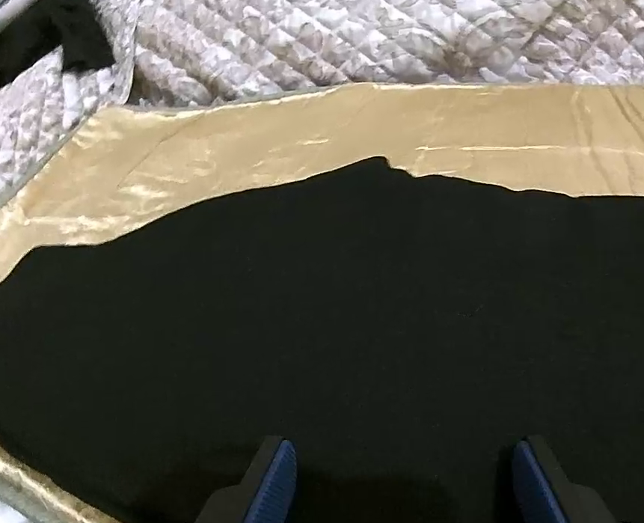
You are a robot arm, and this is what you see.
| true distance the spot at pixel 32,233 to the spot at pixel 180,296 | 12 in |
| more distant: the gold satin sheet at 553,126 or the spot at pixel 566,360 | the gold satin sheet at 553,126 |
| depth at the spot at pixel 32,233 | 16 in |
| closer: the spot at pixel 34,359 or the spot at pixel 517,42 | the spot at pixel 34,359 |
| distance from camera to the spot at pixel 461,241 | 7 in |
